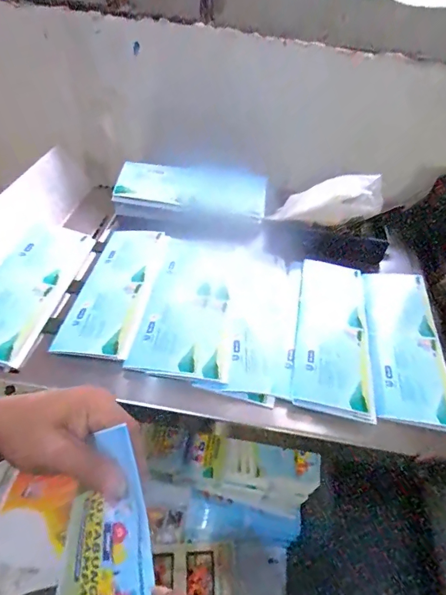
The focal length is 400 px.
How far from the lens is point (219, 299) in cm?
65.6

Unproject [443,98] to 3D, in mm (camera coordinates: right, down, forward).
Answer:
(490, -441, 885)

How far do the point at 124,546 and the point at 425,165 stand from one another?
1.032 m

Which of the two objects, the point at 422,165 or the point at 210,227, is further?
the point at 422,165

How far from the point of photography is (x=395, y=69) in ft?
2.897

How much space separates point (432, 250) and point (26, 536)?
1357 millimetres

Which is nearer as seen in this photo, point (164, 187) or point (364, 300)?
point (364, 300)

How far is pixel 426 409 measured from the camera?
0.550 m

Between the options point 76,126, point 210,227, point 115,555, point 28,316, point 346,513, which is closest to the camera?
point 115,555

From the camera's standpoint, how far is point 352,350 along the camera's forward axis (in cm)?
61.6

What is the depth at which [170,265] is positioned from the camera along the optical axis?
28.37 inches

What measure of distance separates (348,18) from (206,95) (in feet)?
1.197

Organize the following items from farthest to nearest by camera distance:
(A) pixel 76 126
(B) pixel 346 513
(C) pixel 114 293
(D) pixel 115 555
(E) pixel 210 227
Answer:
(A) pixel 76 126
(B) pixel 346 513
(E) pixel 210 227
(C) pixel 114 293
(D) pixel 115 555

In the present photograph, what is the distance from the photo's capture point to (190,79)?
99.0 cm

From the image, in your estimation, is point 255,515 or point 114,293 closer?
point 114,293

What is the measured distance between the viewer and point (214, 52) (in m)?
0.925

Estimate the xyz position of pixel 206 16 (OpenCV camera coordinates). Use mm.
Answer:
(-37, -612, 870)

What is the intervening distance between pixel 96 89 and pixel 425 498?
122.0cm

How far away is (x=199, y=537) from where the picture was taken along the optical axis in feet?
3.817

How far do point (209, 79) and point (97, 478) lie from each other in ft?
3.205

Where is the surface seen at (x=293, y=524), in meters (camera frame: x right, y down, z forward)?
(0.194, 0.620, 1.092)

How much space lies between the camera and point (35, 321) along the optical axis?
600mm

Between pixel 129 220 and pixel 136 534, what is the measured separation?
2.265 ft
